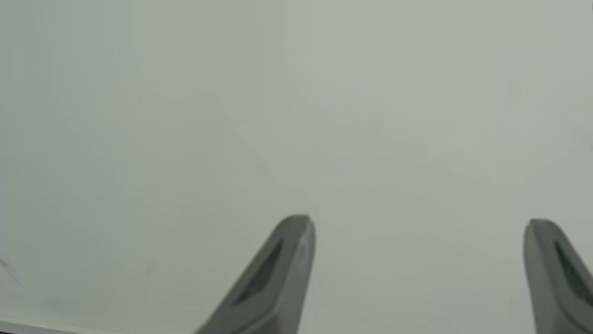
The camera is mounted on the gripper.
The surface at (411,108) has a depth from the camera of 65.0 cm.
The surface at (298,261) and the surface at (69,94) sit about 79.7 cm from each other.
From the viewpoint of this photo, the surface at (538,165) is 60.9 cm away.
